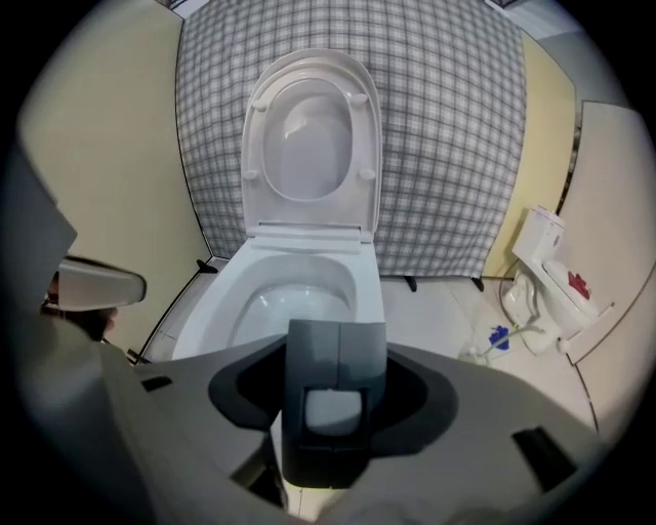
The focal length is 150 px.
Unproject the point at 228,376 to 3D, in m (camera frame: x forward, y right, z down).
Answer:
(0.047, -0.041, 0.046)

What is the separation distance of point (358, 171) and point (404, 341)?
0.692m

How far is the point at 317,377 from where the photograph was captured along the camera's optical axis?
0.215ft

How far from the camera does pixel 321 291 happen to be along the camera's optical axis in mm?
455

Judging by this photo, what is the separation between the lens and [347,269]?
1.139 feet

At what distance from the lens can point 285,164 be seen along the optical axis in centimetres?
39.2

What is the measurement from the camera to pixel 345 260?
1.210 feet

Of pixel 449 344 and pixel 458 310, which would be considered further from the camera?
pixel 458 310

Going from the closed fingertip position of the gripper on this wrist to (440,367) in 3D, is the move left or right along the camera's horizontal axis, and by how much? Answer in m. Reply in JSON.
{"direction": "right", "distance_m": 0.055}

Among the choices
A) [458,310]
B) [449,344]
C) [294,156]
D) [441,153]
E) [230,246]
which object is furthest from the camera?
[230,246]

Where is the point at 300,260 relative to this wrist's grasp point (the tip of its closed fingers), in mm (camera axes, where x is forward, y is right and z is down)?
(303, -73, -56)

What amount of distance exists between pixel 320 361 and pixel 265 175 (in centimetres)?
42.5

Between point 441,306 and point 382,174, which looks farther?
point 441,306

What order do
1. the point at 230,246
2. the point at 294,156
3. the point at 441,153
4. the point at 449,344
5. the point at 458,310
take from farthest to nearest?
1. the point at 230,246
2. the point at 458,310
3. the point at 449,344
4. the point at 441,153
5. the point at 294,156

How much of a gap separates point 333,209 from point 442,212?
0.596 m

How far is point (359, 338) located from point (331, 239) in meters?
0.356

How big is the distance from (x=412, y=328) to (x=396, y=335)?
9.9 cm

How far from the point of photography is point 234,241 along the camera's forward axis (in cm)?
85.8

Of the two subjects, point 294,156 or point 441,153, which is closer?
point 294,156

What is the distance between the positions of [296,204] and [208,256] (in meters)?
0.996

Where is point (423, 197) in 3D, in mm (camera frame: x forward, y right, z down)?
(610, 422, -294)

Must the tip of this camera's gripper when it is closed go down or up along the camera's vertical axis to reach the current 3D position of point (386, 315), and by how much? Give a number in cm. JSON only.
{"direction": "down", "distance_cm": 21.5}

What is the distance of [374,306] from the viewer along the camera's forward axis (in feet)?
0.860

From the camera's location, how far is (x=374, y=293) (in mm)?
286

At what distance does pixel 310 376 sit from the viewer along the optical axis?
0.066 metres

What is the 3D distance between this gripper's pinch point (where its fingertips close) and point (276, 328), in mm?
356

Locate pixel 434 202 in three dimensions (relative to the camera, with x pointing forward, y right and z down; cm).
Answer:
(61.8, 48.3, -27.9)
